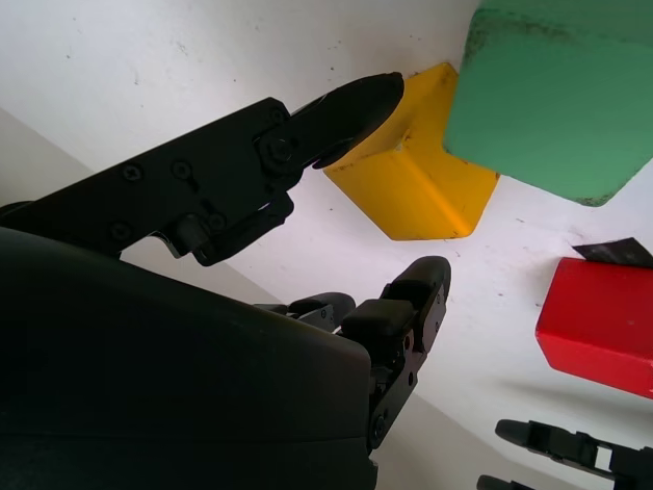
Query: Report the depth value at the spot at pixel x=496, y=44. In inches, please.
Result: It's 3.4 in away.
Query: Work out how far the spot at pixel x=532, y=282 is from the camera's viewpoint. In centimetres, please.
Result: Approximately 25.1 cm.
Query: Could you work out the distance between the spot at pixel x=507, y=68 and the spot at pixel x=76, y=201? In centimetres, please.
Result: Straight line: 9.0 cm.
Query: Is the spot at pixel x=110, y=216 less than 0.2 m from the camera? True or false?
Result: True
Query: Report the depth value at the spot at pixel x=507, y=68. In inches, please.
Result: It's about 3.5 in away.
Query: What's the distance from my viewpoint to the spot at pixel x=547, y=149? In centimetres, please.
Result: About 10.1 cm.
